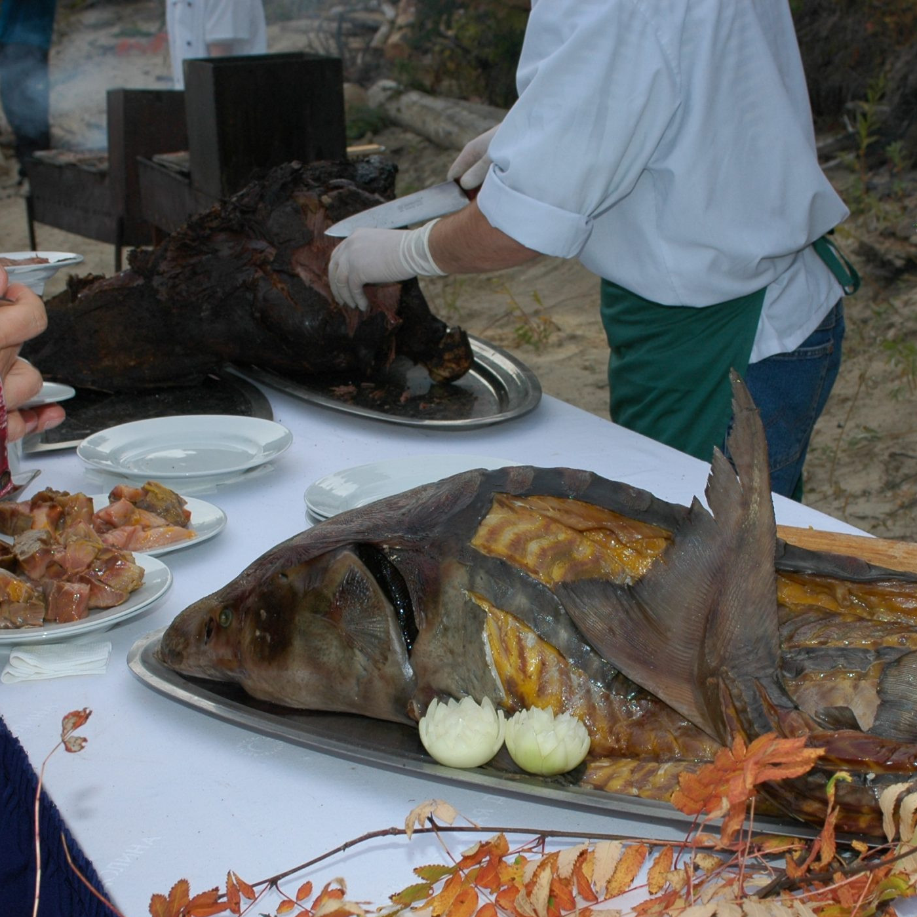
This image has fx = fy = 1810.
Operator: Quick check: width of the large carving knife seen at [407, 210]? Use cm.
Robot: About 3.6cm across.
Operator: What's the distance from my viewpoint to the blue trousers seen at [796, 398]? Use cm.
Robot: Roughly 249.1cm.
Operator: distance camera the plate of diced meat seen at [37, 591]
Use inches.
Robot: 72.2in or so.
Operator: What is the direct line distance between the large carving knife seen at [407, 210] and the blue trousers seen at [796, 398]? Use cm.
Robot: That's roughly 59.6cm.
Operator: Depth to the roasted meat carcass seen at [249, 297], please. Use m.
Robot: The camera is 2.557m from the roasted meat carcass seen at [249, 297].
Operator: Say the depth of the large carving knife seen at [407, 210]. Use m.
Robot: Its depth is about 2.498m.
